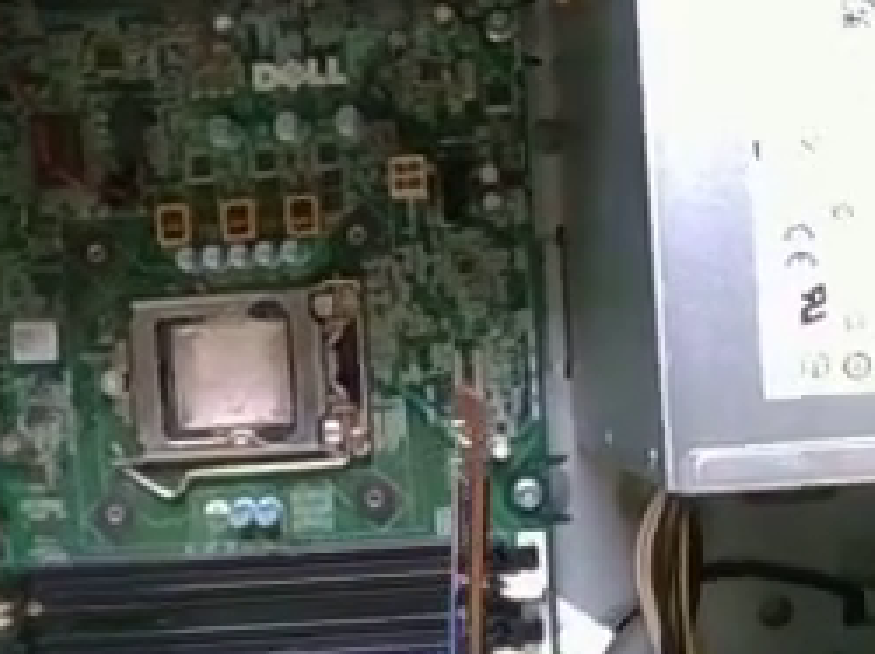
- If the processor socket were dragged vertically to the bottom of the photo, would the bottom-left quarter contain it?
= yes
- Which half of the photo could you skip when looking for the processor socket, left or right?
= right
